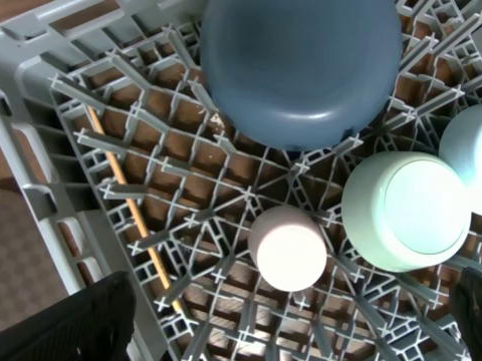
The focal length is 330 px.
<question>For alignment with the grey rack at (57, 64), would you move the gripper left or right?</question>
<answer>left</answer>
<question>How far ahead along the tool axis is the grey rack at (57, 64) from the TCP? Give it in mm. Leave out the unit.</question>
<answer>280</answer>
